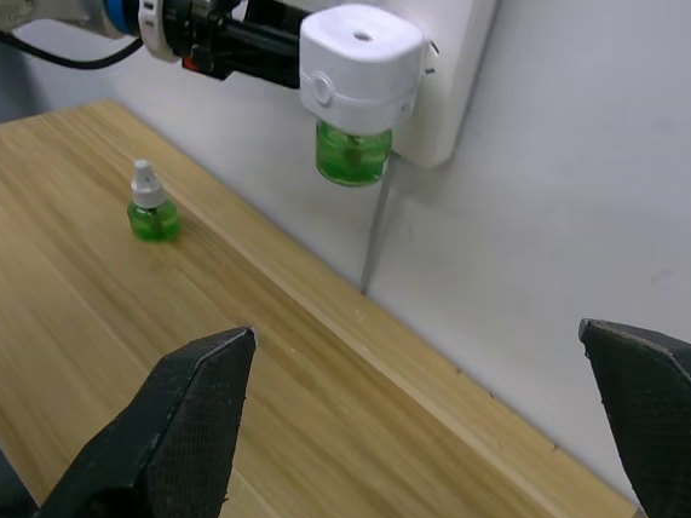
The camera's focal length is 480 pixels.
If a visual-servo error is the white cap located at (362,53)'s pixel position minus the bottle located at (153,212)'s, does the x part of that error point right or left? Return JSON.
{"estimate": "right"}

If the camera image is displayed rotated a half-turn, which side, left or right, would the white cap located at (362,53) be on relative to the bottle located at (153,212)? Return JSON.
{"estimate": "left"}

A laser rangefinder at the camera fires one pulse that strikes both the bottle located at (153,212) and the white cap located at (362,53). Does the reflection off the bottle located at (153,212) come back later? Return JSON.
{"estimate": "yes"}

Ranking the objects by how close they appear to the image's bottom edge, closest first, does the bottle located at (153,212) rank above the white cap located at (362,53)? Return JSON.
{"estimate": "yes"}

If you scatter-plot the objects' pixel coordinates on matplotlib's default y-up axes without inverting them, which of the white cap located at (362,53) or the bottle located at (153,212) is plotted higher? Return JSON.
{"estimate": "the bottle"}

